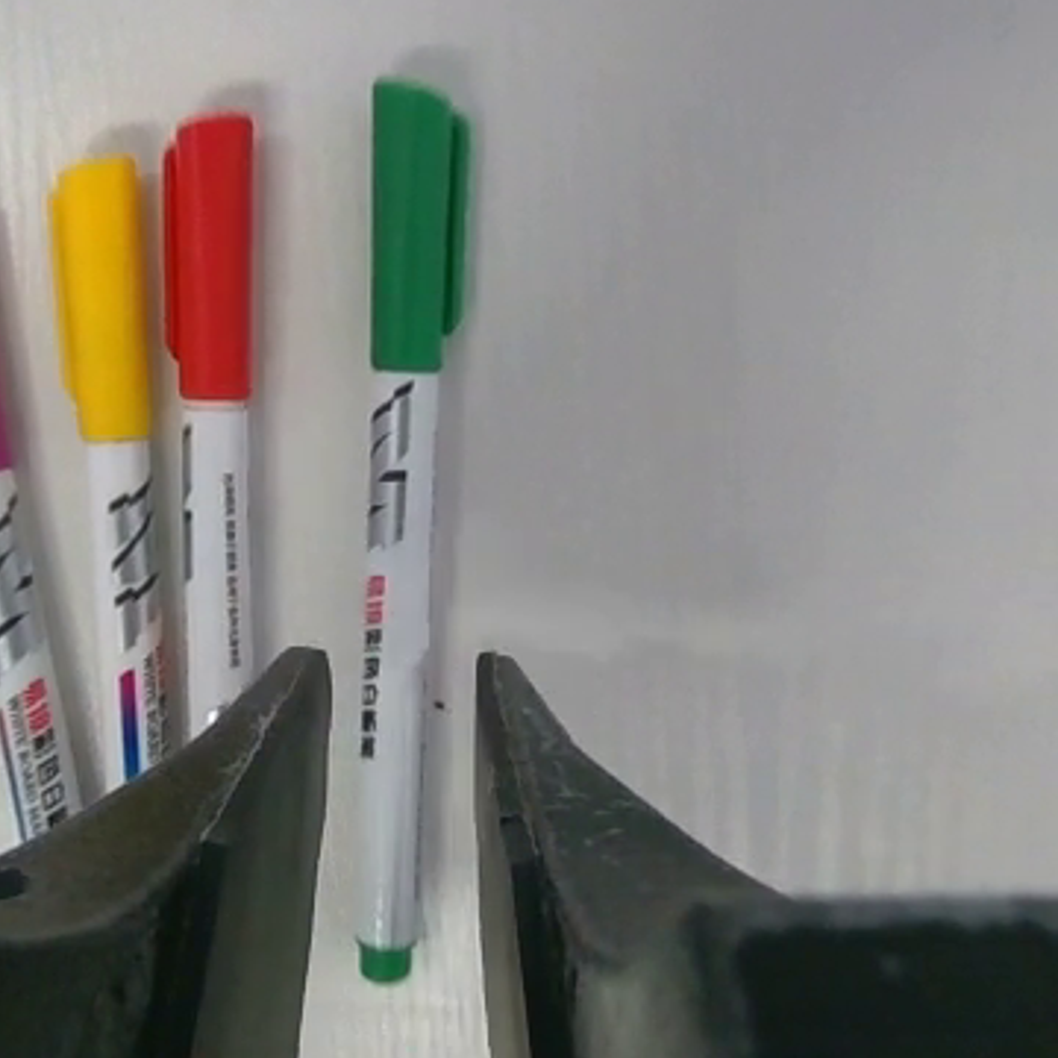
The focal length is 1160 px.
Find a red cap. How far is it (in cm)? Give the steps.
Location: (207, 160)
Edges: (207, 116), (207, 401)
Span in pixels = 401 - 116 = 285 px
True span ~ 4.2 cm
Distance = focal length * true span / span in pixels = 1160 * 4.2 / 285 = 17.1 cm
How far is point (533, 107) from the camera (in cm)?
17.3
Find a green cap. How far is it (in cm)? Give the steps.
Location: (415, 124)
Edges: (416, 371), (421, 86)
Span in pixels = sqrt((421 - 416)**2 + (371 - 86)**2) = 285 px
True span ~ 4.1 cm
Distance = focal length * true span / span in pixels = 1160 * 4.1 / 285 = 16.7 cm
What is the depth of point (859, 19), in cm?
16.9
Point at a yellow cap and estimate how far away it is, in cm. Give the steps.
Location: (95, 192)
Edges: (93, 160), (105, 439)
Span in pixels = sqrt((105 - 93)**2 + (439 - 160)**2) = 279 px
True span ~ 4.1 cm
Distance = focal length * true span / span in pixels = 1160 * 4.1 / 279 = 17.0 cm
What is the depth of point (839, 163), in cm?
17.2
